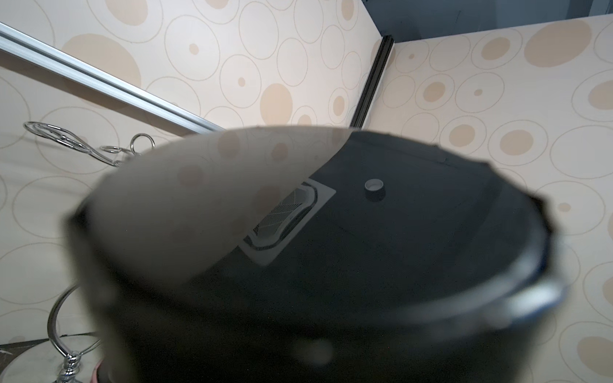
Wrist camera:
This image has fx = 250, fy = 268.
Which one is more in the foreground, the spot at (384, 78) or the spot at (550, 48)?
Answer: the spot at (550, 48)
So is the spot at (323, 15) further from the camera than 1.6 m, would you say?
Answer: no
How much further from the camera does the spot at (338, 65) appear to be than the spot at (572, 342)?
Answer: 0.271 m
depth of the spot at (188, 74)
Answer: 0.470 m
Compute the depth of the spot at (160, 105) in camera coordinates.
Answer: 0.427 m
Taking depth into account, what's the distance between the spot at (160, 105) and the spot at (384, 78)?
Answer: 0.687 m
